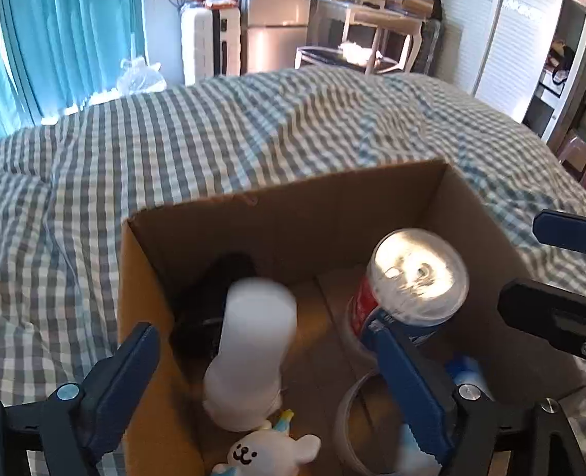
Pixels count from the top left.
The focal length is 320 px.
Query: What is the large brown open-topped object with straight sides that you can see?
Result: A cardboard box
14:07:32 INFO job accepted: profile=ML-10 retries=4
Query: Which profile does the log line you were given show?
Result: The log line shows profile ML-10.
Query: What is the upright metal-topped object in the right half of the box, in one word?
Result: Can
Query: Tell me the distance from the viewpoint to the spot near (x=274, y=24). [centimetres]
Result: 155.4 cm
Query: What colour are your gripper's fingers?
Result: Black
